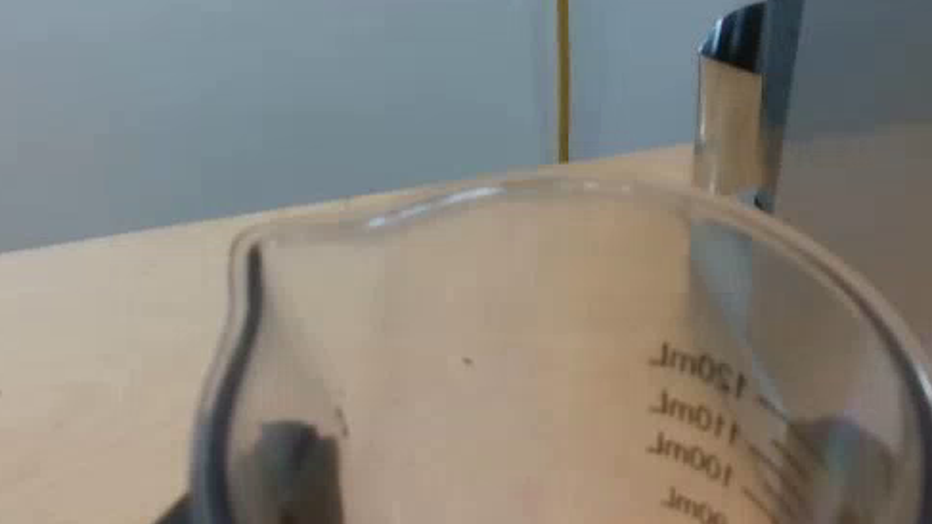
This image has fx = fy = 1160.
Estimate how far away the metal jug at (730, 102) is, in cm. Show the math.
Real span ≈ 7.6 cm
Edge pixels: (728, 193), (733, 10)
Apparent span = √((733 − 728)² + (193 − 10)²) = 183 px
Distance from the camera = focal length × real span ÷ apparent span = 1160 × 7.6 ÷ 183 = 48.2 cm
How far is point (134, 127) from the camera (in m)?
0.91
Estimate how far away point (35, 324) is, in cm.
49.4
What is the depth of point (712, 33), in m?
0.47
